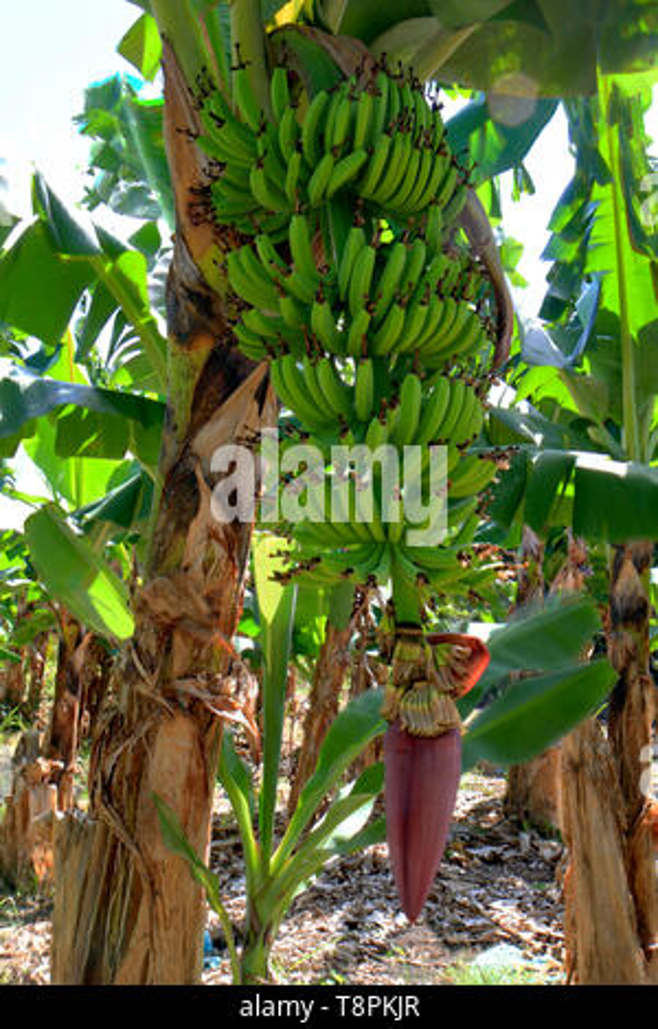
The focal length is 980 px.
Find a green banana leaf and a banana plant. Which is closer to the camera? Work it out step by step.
Green banana leaf: at (273, 670), depth ≈ 228.5 cm
Banana plant: at (349, 736), depth ≈ 207.5 cm
Comparison: 207.5 < 228.5
Closer: banana plant
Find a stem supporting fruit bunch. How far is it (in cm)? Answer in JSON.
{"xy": [369, 374], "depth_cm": 142.8}
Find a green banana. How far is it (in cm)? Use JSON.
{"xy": [389, 279], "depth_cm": 145.5}
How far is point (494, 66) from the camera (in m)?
2.086
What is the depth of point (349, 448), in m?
1.422
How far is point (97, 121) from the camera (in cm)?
298.2
